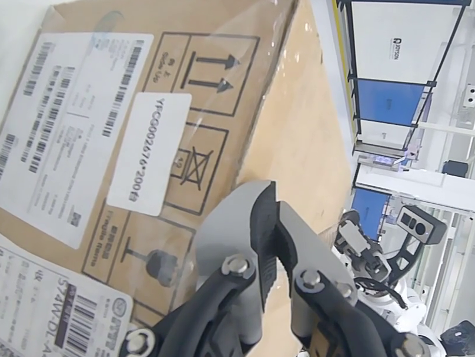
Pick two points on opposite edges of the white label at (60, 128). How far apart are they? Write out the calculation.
True span ≈ 9.9 cm
Opposite edges: (28, 222), (95, 33)
Span in the image = √((95 - 28)² + (222 - 33)²) = 201 px
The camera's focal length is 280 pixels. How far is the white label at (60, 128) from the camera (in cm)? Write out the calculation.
Distance = focal length × true span / span in the image = 280 × 9.9 / 201 = 13.8 cm
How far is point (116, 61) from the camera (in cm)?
12.8
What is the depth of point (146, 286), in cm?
9.9
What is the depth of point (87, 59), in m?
0.14
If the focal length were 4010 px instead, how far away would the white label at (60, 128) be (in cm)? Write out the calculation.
Distance = focal length × true span / span in the image = 4010 × 9.9 / 201 = 197.5 cm
